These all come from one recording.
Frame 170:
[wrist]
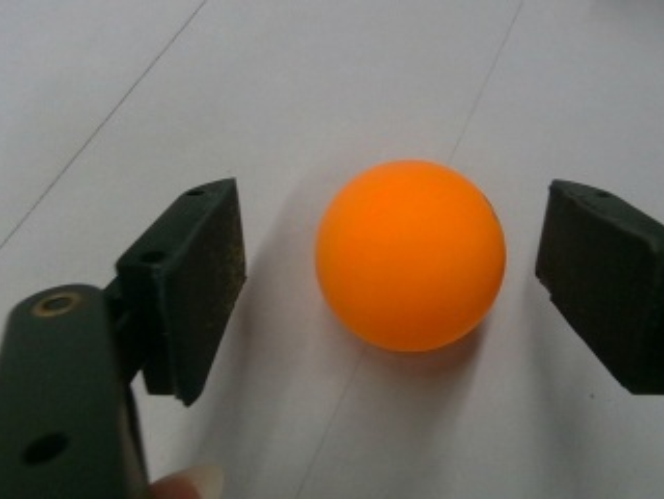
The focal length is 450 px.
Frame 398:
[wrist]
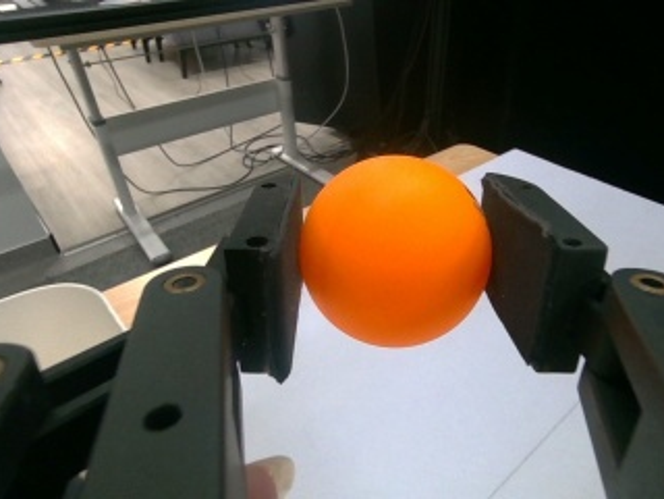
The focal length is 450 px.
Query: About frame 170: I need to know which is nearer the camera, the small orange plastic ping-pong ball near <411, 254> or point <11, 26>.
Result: The small orange plastic ping-pong ball near <411, 254>.
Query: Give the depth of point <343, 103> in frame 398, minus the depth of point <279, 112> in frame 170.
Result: 193.2 centimetres.
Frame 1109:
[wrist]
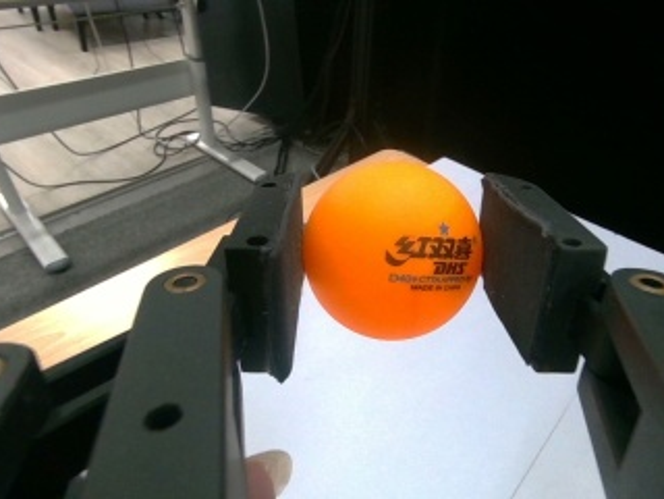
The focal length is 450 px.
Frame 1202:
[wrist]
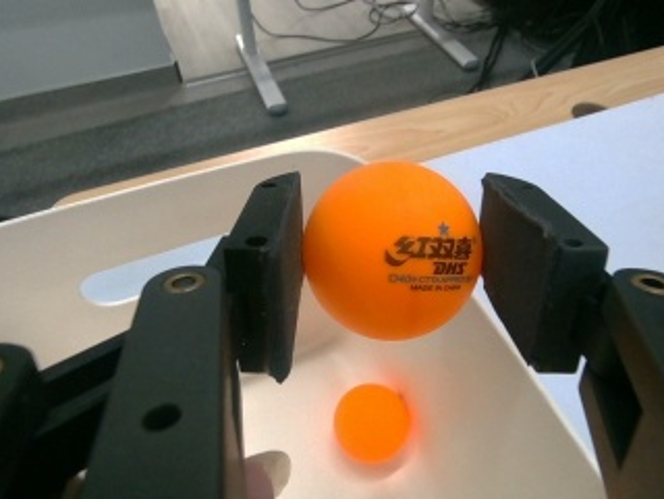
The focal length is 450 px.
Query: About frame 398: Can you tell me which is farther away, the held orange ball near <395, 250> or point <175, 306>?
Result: The held orange ball near <395, 250>.
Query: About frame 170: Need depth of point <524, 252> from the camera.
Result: 12.0 centimetres.
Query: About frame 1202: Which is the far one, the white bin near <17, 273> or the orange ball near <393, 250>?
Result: The white bin.
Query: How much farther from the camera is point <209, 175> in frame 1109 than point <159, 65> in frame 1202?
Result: 30.4 centimetres.
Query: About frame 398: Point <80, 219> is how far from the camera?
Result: 191.9 centimetres.
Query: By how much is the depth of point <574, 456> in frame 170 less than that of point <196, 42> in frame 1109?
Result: 171.9 centimetres.
